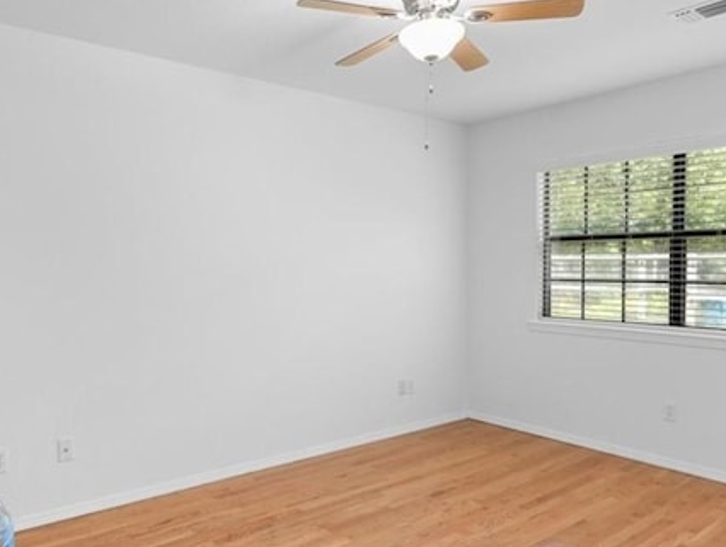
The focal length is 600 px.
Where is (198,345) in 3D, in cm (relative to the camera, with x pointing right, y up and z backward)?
(-100, -43, -353)

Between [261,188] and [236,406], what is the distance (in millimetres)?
1406

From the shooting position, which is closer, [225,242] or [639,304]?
[225,242]

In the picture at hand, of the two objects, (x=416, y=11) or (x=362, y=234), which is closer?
(x=416, y=11)

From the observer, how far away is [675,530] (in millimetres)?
3128

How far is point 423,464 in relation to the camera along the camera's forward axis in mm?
4006

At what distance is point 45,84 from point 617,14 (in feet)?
9.32

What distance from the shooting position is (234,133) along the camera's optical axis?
12.1ft

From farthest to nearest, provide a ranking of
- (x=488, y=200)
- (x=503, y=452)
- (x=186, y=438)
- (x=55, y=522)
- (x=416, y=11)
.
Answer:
(x=488, y=200), (x=503, y=452), (x=186, y=438), (x=55, y=522), (x=416, y=11)

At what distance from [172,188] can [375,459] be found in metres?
2.24

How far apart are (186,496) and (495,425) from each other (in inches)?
105

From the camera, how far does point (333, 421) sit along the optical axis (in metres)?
4.26

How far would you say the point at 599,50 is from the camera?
3.45m

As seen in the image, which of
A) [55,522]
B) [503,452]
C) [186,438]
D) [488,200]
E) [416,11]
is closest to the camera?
[416,11]

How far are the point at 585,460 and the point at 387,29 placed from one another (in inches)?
120

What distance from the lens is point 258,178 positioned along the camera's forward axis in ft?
12.5

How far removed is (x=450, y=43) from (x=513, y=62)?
141cm

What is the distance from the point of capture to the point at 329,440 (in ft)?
13.9

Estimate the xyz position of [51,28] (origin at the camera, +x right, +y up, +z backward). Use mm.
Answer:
(-1558, 1229, -2845)

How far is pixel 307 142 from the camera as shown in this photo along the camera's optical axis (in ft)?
13.4

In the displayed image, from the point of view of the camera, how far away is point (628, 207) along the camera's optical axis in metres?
4.38

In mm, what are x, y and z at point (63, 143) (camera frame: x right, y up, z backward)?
(-1566, 678, -2983)
